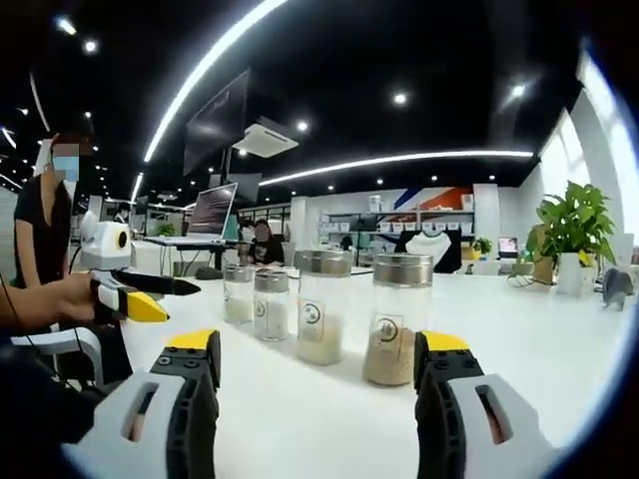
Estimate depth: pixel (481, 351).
Depth: 174 millimetres.
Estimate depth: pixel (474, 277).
Depth: 783 millimetres.
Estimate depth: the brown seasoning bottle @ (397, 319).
Depth: 151 millimetres.
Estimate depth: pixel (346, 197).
Depth: 5829 millimetres.
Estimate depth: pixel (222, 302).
Depth: 381 millimetres.
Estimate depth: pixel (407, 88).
Depth: 2021 millimetres.
